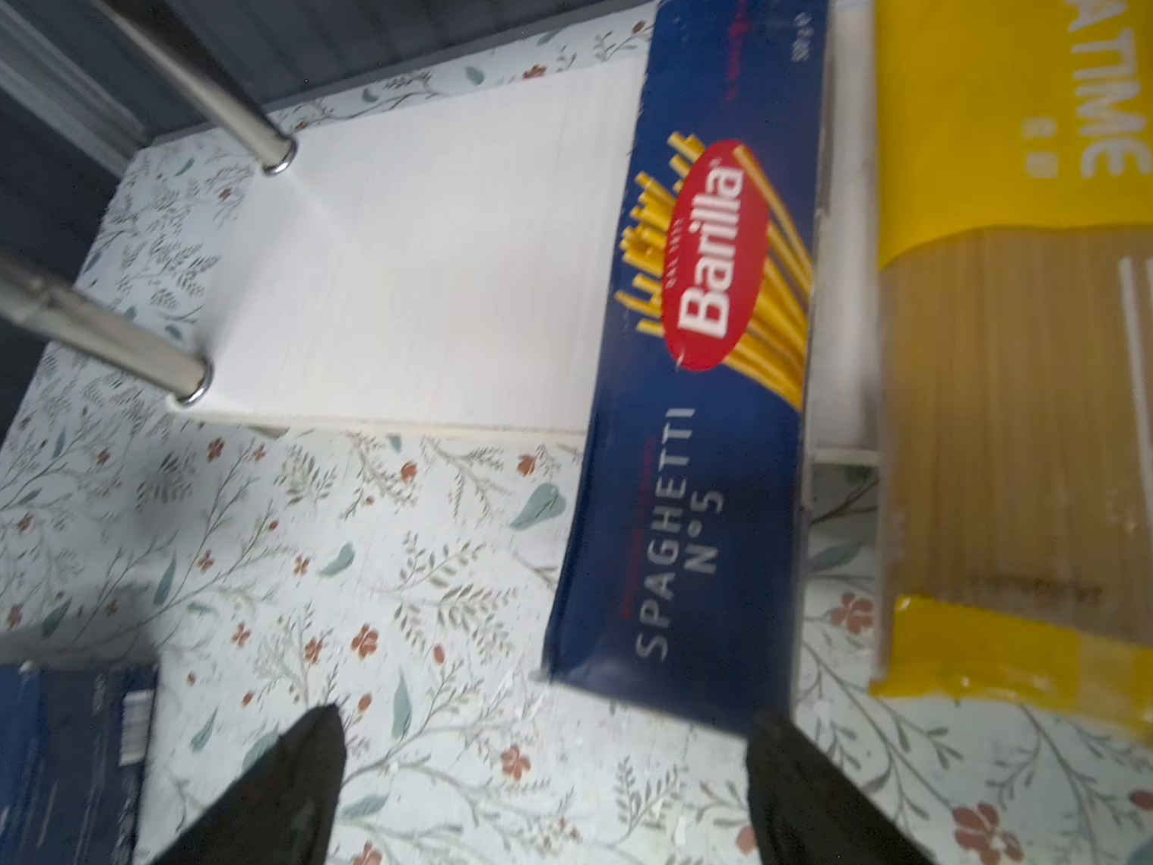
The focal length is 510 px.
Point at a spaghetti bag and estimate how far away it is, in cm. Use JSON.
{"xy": [674, 616], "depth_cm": 14.1}
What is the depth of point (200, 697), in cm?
31.2
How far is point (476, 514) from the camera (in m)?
0.288
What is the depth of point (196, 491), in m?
0.372
